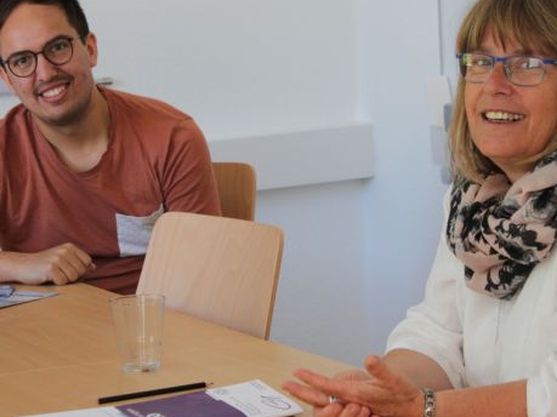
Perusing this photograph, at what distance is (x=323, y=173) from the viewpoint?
191 inches

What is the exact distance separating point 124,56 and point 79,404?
281 centimetres

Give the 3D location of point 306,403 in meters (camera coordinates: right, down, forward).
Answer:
(0.04, 0.26, 1.78)

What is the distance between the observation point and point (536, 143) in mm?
1988

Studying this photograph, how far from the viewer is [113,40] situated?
4563mm

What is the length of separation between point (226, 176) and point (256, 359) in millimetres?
1536

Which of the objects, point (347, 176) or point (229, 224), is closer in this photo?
point (229, 224)

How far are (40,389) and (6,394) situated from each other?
0.05 m

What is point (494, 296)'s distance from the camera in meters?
2.03

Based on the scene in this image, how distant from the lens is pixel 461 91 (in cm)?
216

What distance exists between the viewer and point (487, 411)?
167cm

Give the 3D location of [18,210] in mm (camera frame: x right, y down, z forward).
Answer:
(-638, 4, 3222)

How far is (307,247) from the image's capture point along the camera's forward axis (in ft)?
16.2

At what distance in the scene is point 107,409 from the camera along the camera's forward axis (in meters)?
1.86

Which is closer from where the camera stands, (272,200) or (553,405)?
(553,405)

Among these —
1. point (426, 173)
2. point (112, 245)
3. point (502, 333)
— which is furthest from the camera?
point (426, 173)

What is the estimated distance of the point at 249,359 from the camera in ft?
7.01

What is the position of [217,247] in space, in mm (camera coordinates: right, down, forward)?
(-124, 81, 2671)

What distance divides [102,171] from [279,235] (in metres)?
0.80

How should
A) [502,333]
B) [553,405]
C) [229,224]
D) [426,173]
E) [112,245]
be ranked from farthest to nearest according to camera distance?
[426,173] → [112,245] → [229,224] → [502,333] → [553,405]

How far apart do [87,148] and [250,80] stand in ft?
5.48

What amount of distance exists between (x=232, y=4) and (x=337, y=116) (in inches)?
23.7

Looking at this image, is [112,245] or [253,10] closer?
[112,245]
